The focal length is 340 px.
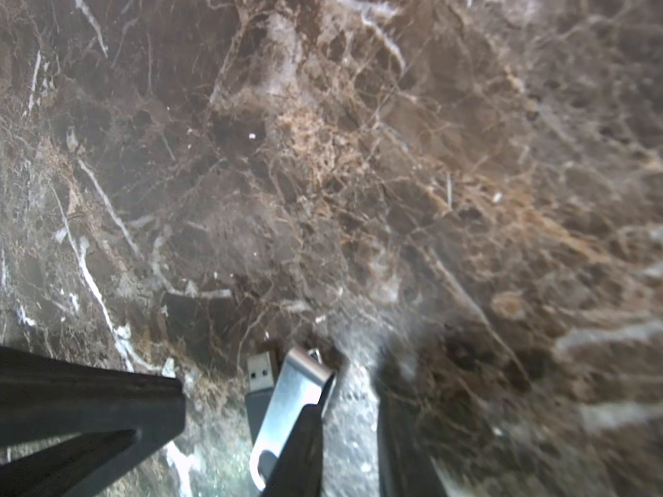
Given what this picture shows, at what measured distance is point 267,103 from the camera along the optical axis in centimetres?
13.5

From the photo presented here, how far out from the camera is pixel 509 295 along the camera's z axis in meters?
0.092

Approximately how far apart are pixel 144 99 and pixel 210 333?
118 mm

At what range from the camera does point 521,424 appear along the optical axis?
9.2 cm

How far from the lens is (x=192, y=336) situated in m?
0.161

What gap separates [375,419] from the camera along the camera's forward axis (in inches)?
4.51

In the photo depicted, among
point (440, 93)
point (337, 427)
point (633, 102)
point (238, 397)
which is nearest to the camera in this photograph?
point (633, 102)

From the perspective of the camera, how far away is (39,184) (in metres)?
0.239

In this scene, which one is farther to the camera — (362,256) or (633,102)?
(362,256)

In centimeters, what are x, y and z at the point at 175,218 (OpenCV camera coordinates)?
(-7.4, -1.4, 16.6)

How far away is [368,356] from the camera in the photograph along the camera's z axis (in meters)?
0.115

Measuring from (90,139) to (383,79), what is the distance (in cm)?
18.6

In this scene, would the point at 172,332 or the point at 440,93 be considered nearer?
the point at 440,93

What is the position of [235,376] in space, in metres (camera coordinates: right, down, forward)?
(-0.039, 0.049, 0.147)

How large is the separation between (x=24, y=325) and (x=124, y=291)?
0.413 feet

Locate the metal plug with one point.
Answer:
(261, 371)

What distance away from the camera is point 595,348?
8.2 cm

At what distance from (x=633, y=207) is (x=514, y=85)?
0.136 ft
